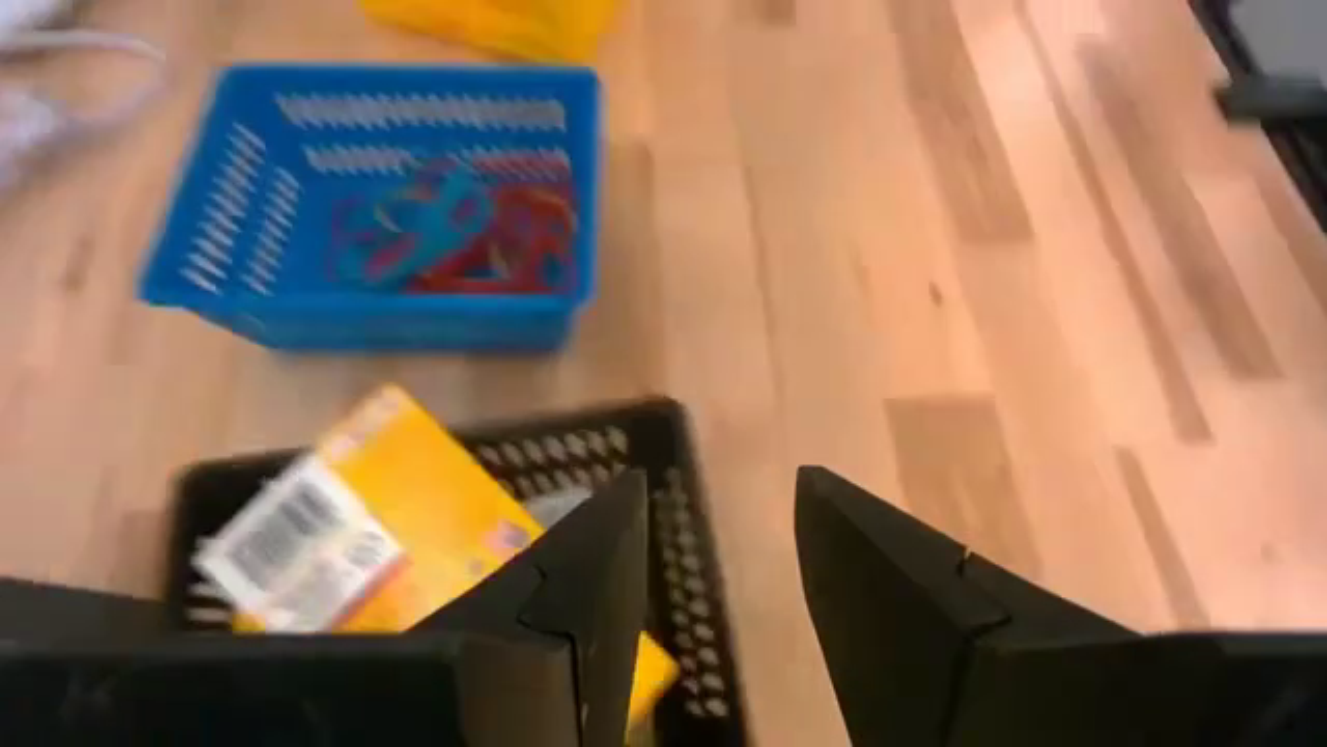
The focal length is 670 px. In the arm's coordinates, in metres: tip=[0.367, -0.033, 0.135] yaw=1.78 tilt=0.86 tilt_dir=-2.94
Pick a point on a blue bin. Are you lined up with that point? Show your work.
Blue bin: pixel (320, 131)
Spot straight below the gripper: (704, 607)
Error right in the picture ≈ -0.161 m
Error up in the picture ≈ 0.199 m
Picture right, in the arm's axes = (cos(yaw), sin(yaw)) = (cos(1.78), sin(1.78)) = (-0.208, 0.978)
Picture up, in the arm's axes = (-sin(yaw), cos(yaw)) = (-0.978, -0.208)
Move = error right × picture right + error up × picture up = -0.161 × (-0.208, 0.978) + 0.199 × (-0.978, -0.208) = (-0.161, -0.199) m
Goal = tip + move = (0.367, -0.033) + (-0.161, -0.199) = (0.206, -0.232) m
Length of the move = √((-0.161)² + (-0.199)²) = 0.256 m
Lined up (within 0.02 m)? 0.256 ≥ 0.02, so no
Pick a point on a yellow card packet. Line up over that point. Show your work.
Yellow card packet: pixel (380, 528)
Spot straight below the gripper: (704, 607)
Error right in the picture ≈ -0.090 m
Error up in the picture ≈ 0.017 m
Picture right, in the arm's axes = (cos(yaw), sin(yaw)) = (cos(1.78), sin(1.78)) = (-0.208, 0.978)
Picture up, in the arm's axes = (-sin(yaw), cos(yaw)) = (-0.978, -0.208)
Move = error right × picture right + error up × picture up = -0.090 × (-0.208, 0.978) + 0.017 × (-0.978, -0.208) = (0.002, -0.092) m
Goal = tip + move = (0.367, -0.033) + (0.002, -0.092) = (0.369, -0.125) m
Length of the move = √(0.002² + (-0.092)²) = 0.092 m
Lined up before the move (within 0.02 m)? 0.092 ≥ 0.02, so no
